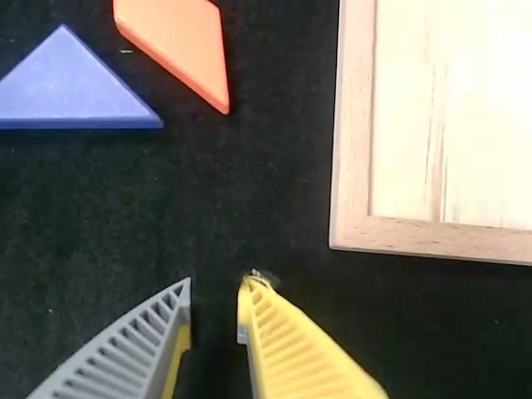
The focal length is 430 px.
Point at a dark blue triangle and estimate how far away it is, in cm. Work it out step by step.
Position in the image: (61, 88)
Opposite edges: (61, 26), (61, 128)
Apparent size = 128 - 26 = 102 px
Real size ~ 3.3 cm
Depth = focal length * real size / apparent size = 430 * 3.3 / 102 = 13.9 cm
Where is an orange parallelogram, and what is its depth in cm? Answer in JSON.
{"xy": [179, 33], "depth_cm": 13.9}
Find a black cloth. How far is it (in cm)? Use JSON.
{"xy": [51, 230], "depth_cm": 14.2}
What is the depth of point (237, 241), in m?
0.14
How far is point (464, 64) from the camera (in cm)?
14.1
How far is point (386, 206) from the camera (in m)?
0.14
